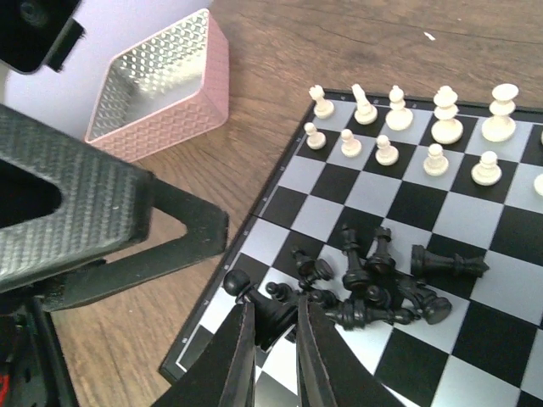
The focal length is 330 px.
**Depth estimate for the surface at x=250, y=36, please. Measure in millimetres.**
around 447 millimetres

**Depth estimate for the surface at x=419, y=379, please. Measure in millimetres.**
around 179 millimetres

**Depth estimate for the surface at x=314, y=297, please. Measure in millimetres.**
around 204 millimetres

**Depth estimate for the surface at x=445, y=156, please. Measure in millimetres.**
around 232 millimetres

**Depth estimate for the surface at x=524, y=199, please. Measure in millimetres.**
around 198 millimetres

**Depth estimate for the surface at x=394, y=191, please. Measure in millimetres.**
around 236 millimetres

